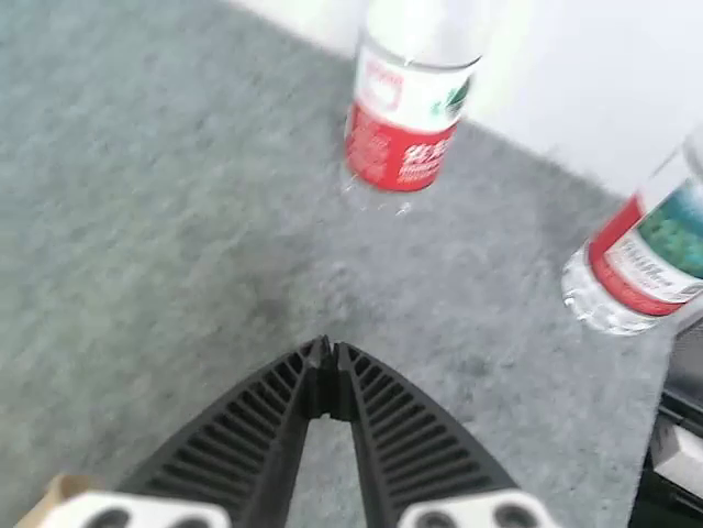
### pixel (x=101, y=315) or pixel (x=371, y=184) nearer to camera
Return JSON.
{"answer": "pixel (x=101, y=315)"}

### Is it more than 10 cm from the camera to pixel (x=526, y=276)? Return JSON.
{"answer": true}

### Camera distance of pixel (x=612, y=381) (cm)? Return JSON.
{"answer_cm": 27.0}

